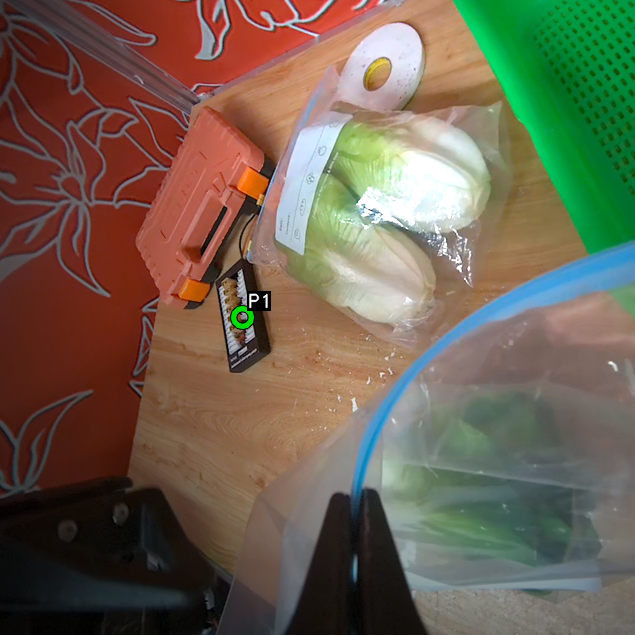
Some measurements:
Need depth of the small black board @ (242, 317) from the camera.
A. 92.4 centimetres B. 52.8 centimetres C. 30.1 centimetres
B. 52.8 centimetres
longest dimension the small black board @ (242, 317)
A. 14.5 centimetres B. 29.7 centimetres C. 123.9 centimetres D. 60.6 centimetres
A. 14.5 centimetres
